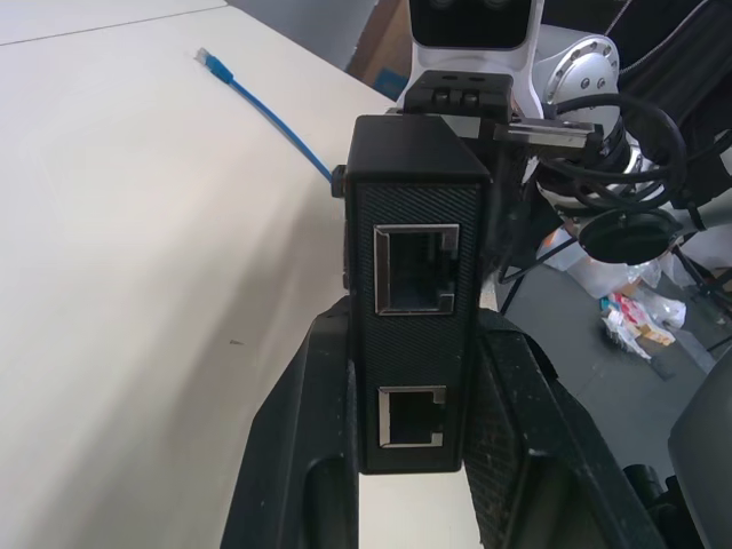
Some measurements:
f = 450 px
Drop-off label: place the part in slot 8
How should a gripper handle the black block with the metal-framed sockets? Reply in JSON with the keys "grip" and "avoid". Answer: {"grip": "hold it firmly by its opposite sides", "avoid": "covering or poking into the socket openings"}
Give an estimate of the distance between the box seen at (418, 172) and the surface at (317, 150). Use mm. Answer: 361
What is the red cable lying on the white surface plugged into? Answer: The cable is blue rather than red, and the end that can be seen isn't plugged into anything.
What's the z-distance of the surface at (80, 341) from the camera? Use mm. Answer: 179
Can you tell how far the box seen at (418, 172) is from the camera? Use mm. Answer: 69
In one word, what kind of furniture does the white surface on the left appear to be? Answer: Table
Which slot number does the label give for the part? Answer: The label says the part goes in slot 8.
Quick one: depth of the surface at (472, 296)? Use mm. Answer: 73
